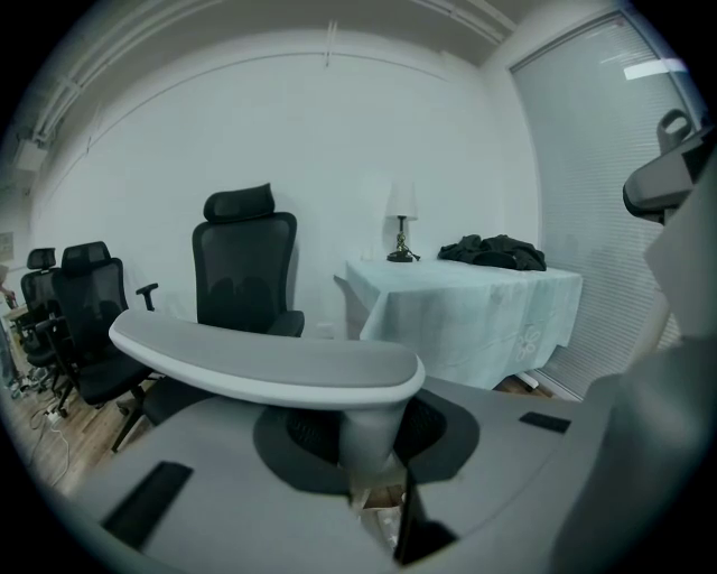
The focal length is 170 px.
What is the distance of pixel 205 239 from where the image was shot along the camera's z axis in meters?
0.601

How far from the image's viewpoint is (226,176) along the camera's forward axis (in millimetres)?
632

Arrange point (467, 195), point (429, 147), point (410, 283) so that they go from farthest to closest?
point (467, 195), point (429, 147), point (410, 283)

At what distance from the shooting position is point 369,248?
0.860 meters

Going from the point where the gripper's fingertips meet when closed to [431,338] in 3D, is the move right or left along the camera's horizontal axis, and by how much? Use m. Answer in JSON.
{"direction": "right", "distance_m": 0.136}

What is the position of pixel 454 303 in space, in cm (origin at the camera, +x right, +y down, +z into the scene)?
(19.0, 3.6, 31.8)

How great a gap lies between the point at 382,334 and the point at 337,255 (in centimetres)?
61.8

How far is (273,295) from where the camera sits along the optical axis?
65.5 cm

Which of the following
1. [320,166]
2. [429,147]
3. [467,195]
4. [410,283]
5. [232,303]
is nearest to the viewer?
[410,283]

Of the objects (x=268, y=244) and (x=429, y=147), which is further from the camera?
(x=429, y=147)

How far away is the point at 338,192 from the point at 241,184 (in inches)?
19.56

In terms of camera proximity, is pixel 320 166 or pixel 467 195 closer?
pixel 320 166

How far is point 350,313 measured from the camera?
91.7 centimetres

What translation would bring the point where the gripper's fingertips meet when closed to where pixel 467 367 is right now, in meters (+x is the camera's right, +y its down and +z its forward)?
(0.265, 0.156, 0.256)

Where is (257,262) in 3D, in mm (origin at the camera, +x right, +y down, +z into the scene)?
(-435, -95, 644)

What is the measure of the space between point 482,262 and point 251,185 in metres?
1.147

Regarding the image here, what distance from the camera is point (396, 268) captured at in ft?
1.851

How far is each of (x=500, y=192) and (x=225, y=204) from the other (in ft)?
5.527

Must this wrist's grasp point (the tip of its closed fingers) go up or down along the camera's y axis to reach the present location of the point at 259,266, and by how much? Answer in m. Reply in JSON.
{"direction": "up", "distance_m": 0.134}

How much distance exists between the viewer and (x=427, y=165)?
814 mm

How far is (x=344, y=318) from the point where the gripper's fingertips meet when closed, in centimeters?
82.6

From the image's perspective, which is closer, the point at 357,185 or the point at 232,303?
the point at 232,303

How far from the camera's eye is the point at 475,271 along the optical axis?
50.5cm

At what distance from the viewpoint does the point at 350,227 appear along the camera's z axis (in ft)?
2.689

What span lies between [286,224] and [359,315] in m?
0.589

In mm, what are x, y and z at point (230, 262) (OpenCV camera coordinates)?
(-563, -97, 623)

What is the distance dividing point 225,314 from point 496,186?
1796mm
